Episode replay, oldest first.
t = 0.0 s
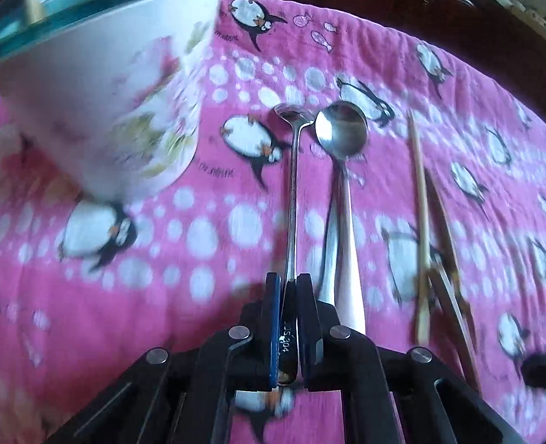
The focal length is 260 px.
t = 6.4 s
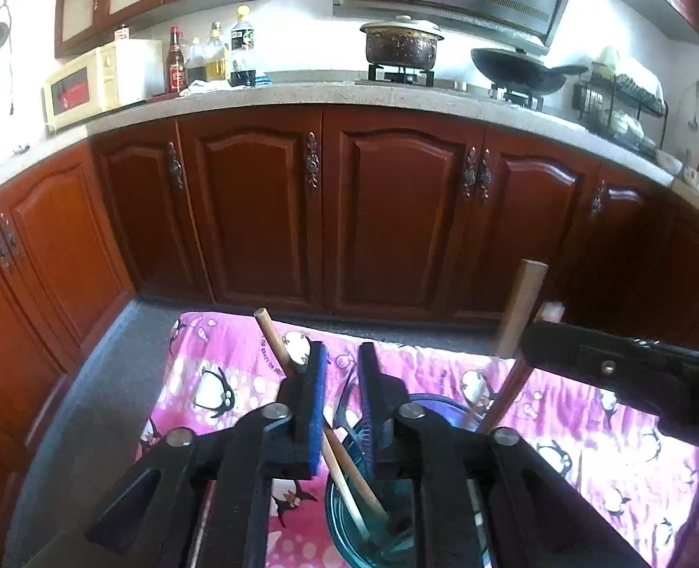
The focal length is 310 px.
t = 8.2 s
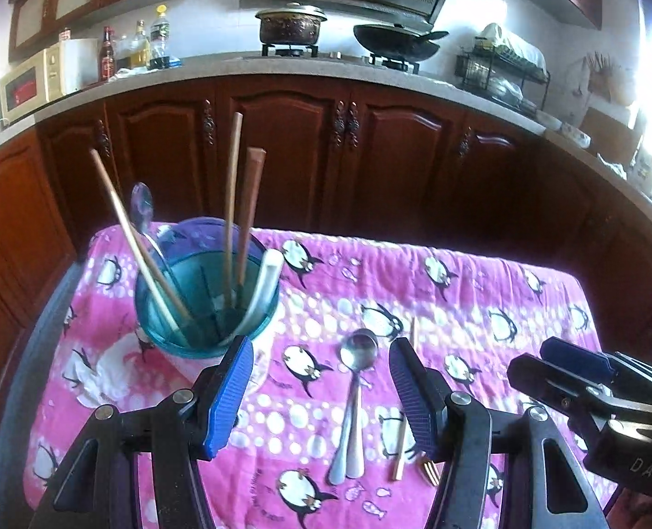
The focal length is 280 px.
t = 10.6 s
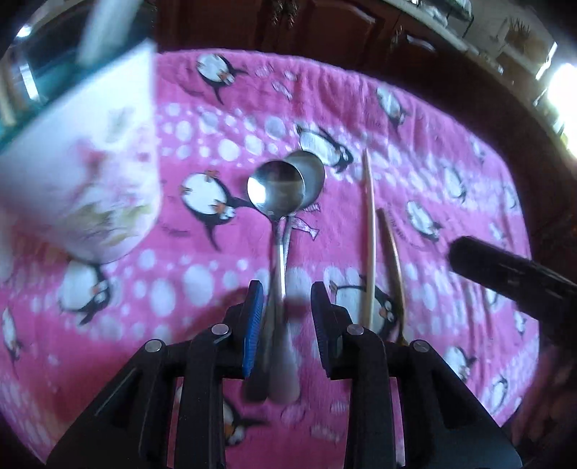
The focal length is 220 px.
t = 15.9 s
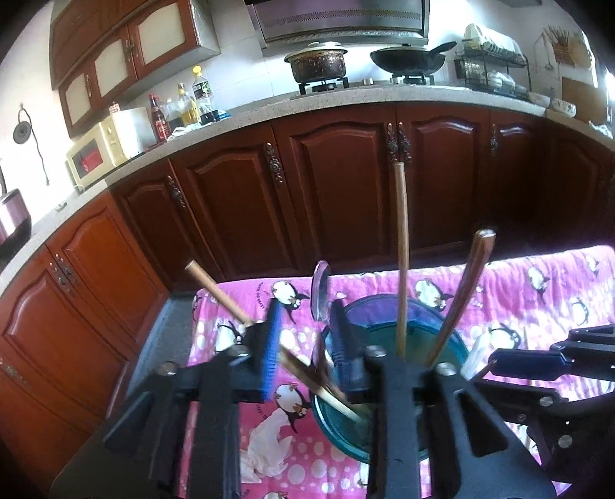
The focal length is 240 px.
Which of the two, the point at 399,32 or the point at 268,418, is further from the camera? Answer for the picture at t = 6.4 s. the point at 399,32
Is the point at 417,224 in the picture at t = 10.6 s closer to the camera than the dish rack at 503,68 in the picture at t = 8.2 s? yep
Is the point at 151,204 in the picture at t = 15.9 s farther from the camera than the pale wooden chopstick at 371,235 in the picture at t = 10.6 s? yep
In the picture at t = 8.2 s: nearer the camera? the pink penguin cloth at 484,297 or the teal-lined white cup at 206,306 the teal-lined white cup
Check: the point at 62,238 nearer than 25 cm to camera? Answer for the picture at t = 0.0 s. yep
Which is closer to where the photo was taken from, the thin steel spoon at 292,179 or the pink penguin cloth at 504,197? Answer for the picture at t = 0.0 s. the thin steel spoon
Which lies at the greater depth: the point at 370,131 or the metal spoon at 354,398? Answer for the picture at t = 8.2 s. the point at 370,131
